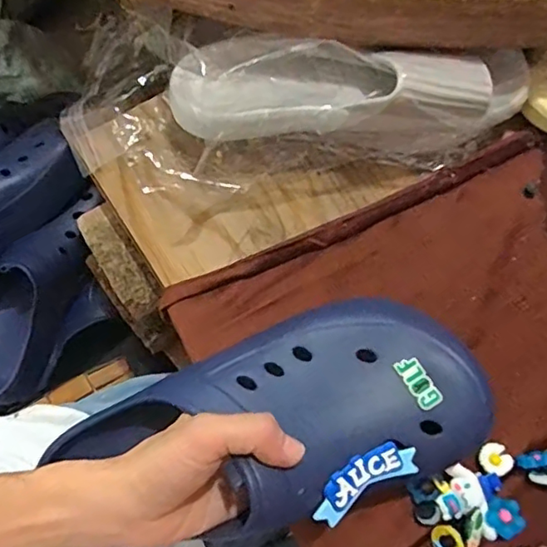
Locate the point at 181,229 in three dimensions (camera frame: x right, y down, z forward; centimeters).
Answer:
(-7.0, -3.4, 43.5)

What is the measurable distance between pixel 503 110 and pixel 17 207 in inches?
18.73

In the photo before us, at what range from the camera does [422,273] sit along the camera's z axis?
16.86 inches

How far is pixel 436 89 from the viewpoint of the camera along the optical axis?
0.391 meters

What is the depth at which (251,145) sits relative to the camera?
45.0 centimetres

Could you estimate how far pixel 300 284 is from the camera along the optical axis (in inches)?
16.67

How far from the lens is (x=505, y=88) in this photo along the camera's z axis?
0.422 metres

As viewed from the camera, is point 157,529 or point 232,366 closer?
point 157,529

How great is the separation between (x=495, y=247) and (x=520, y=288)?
36 millimetres

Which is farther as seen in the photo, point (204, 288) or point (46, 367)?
point (46, 367)

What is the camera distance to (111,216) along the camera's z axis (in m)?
0.472

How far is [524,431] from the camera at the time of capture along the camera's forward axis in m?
0.395

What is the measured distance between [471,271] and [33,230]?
455 mm

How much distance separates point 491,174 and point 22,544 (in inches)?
15.99

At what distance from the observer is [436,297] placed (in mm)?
423

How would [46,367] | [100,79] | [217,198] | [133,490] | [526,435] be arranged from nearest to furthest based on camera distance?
1. [133,490]
2. [526,435]
3. [217,198]
4. [100,79]
5. [46,367]

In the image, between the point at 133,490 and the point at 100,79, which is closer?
the point at 133,490

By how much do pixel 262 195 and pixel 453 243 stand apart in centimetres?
15.1

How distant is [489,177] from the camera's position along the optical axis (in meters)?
0.454

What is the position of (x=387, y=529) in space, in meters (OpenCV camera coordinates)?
(0.075, 0.168, 0.374)

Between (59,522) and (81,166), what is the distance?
26.7 centimetres

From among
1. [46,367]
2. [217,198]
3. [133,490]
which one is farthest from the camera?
[46,367]

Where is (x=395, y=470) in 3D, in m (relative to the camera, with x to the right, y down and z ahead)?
(0.067, 0.109, 0.316)
